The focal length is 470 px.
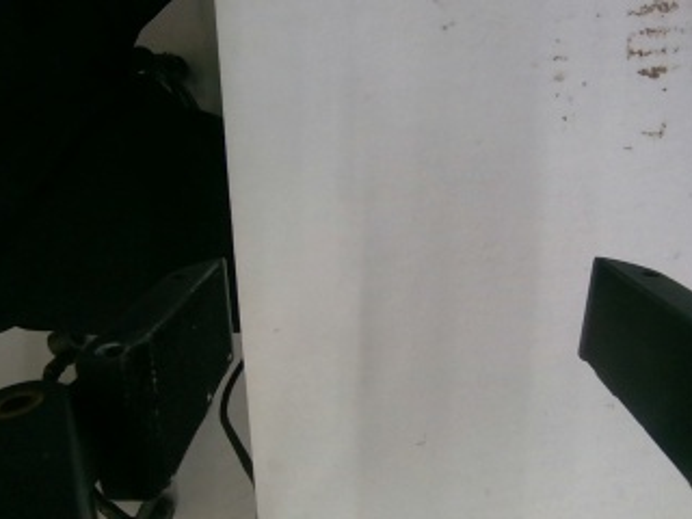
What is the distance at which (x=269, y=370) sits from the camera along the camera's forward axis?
267mm

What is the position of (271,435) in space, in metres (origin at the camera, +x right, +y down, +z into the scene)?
(-0.042, 0.101, 0.271)

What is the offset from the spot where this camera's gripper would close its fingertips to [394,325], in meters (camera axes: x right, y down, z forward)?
(0.014, 0.031, 0.154)

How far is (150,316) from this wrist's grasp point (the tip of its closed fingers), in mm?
58

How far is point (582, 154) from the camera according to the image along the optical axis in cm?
25.8

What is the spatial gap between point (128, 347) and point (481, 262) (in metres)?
0.224

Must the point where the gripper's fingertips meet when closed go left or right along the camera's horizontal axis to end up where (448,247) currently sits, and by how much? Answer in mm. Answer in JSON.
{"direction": "right", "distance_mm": 44}

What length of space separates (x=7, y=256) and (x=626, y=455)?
0.425 meters

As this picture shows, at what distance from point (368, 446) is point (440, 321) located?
0.277ft

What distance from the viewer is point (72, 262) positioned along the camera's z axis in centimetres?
34.3

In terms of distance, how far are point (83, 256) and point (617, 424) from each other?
0.373 meters

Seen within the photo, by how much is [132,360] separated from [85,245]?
12.58 inches

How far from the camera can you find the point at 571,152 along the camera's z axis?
257 millimetres

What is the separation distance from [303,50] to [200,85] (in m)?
0.625

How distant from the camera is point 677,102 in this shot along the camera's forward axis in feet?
0.839

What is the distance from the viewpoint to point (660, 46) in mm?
252

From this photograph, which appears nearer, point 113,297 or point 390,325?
point 390,325

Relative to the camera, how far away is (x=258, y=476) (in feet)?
0.898

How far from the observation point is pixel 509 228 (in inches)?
10.28

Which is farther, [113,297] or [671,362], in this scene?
[113,297]

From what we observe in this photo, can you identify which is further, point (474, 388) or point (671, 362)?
point (474, 388)

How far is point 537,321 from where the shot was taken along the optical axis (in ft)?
0.878

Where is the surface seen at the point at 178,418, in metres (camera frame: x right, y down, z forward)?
(-0.027, 0.026, 0.077)

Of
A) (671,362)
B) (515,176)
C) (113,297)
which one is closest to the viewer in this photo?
(671,362)

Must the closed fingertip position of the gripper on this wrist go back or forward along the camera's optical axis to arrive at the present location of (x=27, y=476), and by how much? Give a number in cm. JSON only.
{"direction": "back", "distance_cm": 6.1}

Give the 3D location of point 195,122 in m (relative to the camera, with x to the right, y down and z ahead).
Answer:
(-0.125, -0.114, 0.396)

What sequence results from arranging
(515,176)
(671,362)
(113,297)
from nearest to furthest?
1. (671,362)
2. (515,176)
3. (113,297)
